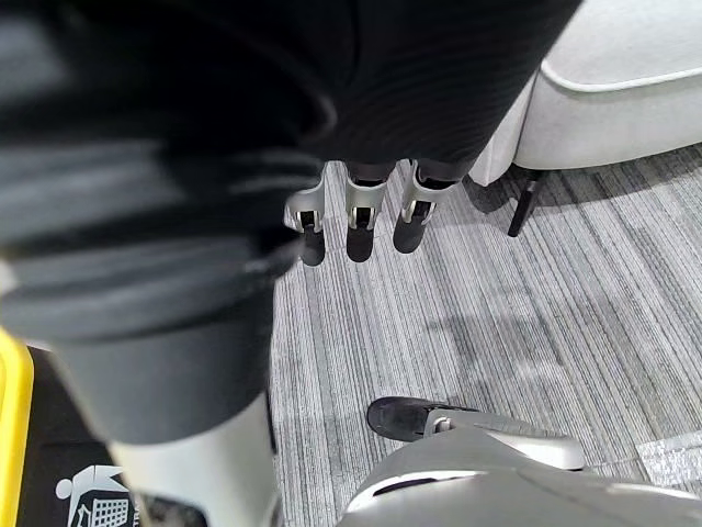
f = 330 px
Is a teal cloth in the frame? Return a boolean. False
